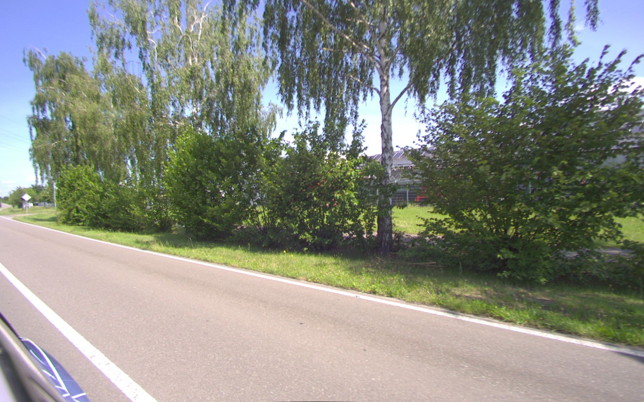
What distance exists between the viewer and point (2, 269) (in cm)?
808

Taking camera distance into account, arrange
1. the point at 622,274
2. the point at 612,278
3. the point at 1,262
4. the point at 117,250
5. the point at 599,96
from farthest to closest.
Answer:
the point at 117,250, the point at 1,262, the point at 612,278, the point at 622,274, the point at 599,96

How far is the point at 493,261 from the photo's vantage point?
21.2 feet

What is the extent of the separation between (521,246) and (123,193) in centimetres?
1819

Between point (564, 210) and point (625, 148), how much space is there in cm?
119

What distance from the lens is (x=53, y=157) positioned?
92.3 feet

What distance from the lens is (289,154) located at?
10834mm

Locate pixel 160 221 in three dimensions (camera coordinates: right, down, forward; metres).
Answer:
(-7.83, 1.04, 16.72)

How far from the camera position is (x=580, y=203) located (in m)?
5.20

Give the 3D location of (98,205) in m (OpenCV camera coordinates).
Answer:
(-12.34, 0.33, 18.94)

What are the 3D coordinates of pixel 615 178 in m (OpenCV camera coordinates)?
(4.79, -0.33, 5.36)

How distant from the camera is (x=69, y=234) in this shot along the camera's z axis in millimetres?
17472

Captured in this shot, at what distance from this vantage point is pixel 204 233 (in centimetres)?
1248

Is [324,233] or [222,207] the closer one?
[324,233]

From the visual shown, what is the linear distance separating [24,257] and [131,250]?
9.34 feet

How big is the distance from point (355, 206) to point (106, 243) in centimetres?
1051

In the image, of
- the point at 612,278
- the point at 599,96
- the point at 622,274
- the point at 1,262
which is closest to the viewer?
the point at 599,96

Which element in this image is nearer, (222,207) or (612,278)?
(612,278)

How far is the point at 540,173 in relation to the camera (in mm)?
5241

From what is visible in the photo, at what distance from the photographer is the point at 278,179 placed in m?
8.78

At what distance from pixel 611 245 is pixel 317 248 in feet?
22.2

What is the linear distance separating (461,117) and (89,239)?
16.0 meters

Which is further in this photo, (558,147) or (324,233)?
(324,233)
